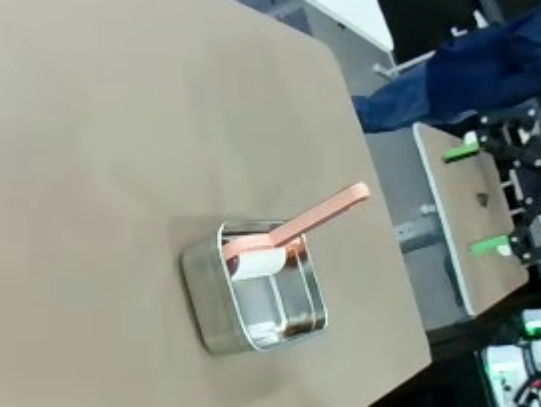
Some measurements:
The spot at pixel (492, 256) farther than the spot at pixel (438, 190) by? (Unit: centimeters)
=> approx. 32 cm
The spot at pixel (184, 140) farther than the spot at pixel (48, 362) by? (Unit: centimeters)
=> approx. 27 cm
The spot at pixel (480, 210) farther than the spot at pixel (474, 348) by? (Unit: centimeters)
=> approx. 41 cm
